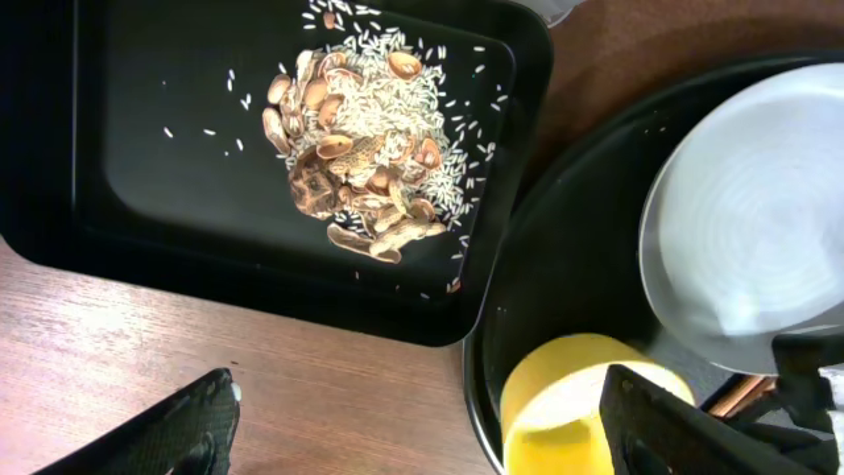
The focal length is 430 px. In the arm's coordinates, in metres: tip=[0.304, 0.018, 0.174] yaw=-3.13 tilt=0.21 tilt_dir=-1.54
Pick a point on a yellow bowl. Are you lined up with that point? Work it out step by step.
Yellow bowl: at (551, 428)
Spot straight below the gripper: (423, 224)
Error right in the picture ≈ 0.089 m
Error up in the picture ≈ -0.140 m
Picture right, in the arm's axes = (cos(yaw), sin(yaw)) = (cos(-3.13), sin(-3.13)) = (-1.000, -0.012)
Picture up, in the arm's axes = (-sin(yaw), cos(yaw)) = (0.012, -1.000)
Move = error right × picture right + error up × picture up = 0.089 × (-1.000, -0.012) + (-0.140) × (0.012, -1.000) = (-0.091, 0.139) m
Target = tip + move = (0.304, 0.018) + (-0.091, 0.139) = (0.213, 0.157) m
Length of the move = √((-0.091)² + 0.139²) = 0.166 m
Lined up (within 0.02 m)? 0.166 ≥ 0.02, so no
